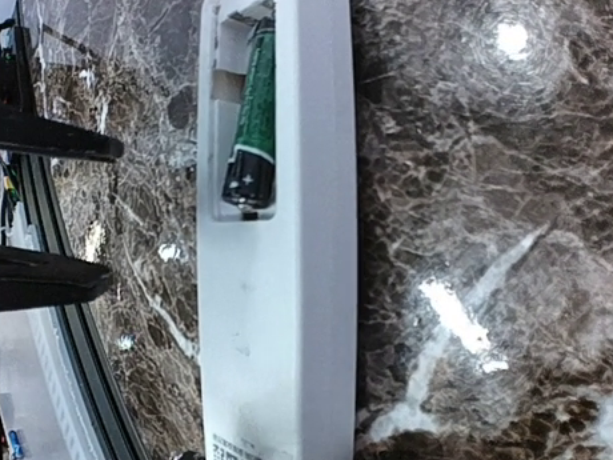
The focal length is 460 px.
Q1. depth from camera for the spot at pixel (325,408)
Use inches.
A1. About 3.5 in.

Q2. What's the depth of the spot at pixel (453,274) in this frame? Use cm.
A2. About 8.5 cm.

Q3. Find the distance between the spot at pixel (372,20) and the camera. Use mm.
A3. About 97 mm.

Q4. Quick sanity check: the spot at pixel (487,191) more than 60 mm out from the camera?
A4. Yes.

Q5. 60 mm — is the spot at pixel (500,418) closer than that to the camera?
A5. No.

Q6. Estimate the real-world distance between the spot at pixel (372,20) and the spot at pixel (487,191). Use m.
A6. About 0.048 m.

